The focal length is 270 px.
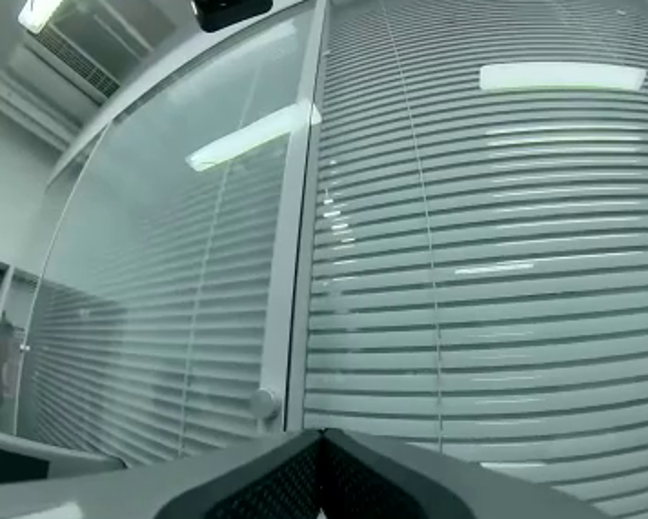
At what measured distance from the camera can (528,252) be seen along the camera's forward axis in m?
0.238

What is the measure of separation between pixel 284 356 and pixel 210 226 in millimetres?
281

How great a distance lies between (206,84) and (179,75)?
31.1 cm

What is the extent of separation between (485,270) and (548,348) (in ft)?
0.315

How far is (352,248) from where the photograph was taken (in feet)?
1.054

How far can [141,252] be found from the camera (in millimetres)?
519

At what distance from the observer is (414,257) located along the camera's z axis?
0.286m

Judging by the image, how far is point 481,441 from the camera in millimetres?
187

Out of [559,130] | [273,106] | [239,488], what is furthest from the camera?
[273,106]

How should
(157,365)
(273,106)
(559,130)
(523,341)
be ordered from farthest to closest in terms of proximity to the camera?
(273,106)
(157,365)
(559,130)
(523,341)

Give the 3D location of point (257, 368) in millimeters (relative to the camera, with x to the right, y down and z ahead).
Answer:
(-82, 131, 311)

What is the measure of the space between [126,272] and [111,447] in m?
0.351

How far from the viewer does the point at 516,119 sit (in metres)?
0.303

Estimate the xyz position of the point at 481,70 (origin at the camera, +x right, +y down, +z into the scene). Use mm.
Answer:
(236, -302, 360)

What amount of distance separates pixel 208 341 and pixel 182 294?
10.8 centimetres

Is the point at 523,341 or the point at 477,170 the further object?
the point at 477,170

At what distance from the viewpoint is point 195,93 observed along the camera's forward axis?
736mm

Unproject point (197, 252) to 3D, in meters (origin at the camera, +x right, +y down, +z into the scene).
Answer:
(-0.212, -0.016, 0.443)

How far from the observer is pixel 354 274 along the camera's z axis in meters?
0.307

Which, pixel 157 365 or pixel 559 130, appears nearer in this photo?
pixel 559 130

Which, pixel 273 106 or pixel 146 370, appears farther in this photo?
pixel 273 106

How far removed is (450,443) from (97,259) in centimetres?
82.2

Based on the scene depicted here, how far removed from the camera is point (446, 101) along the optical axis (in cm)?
36.1
